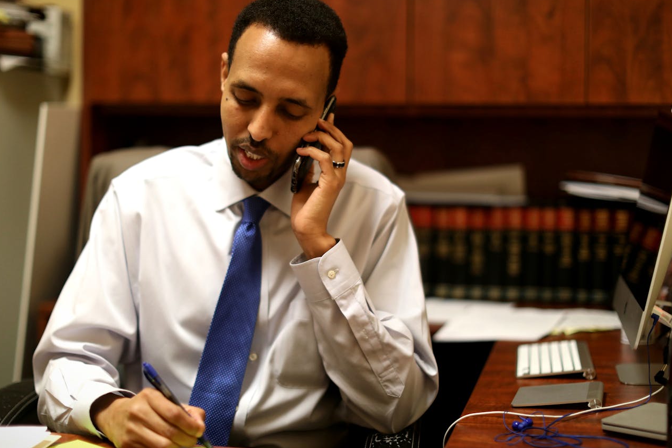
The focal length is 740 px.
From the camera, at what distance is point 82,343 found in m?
1.32

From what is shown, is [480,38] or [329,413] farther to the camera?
[480,38]

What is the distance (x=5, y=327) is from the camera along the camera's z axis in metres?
2.26

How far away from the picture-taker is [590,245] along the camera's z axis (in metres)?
2.23

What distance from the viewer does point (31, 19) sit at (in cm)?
231

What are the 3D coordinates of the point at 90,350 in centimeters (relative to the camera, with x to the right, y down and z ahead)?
(-44, 23, 133)

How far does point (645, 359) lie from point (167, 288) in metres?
0.97

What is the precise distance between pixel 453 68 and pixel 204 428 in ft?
4.84

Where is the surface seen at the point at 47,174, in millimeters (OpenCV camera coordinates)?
(-847, -146, 2180)

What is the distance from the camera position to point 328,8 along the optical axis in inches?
56.5

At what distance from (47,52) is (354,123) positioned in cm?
103

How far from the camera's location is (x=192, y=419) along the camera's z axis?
101 centimetres

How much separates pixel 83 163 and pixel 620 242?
1677 millimetres

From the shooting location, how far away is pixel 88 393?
3.77 ft

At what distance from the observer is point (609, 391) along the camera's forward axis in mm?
1285

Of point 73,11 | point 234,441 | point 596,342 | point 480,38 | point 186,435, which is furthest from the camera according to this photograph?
point 73,11

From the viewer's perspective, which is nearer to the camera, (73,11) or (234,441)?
(234,441)

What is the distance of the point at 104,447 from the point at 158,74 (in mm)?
1544

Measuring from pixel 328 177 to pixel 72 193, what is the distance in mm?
1241

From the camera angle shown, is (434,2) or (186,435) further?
(434,2)

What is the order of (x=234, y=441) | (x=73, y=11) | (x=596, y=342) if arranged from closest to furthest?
(x=234, y=441) < (x=596, y=342) < (x=73, y=11)

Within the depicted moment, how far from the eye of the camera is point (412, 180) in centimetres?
247

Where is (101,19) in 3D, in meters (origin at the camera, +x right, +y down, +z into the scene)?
(-0.75, -0.65, 2.37)
